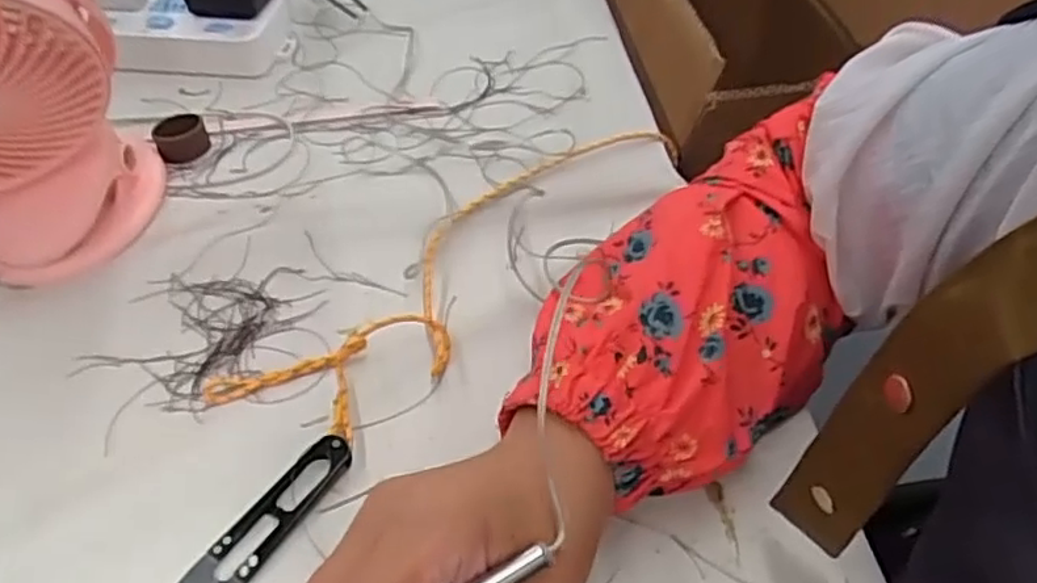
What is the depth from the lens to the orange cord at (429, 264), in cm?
42.2
